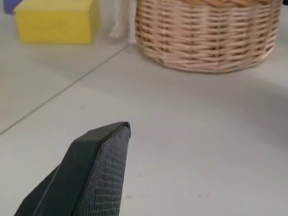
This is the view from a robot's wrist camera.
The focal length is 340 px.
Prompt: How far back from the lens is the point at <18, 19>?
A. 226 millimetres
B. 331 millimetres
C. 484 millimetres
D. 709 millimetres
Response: C.

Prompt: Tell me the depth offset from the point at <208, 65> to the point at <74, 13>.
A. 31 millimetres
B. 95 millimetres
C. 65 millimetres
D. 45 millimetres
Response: C.

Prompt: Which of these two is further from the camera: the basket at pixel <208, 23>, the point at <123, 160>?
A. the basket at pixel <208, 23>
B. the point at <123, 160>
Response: A.

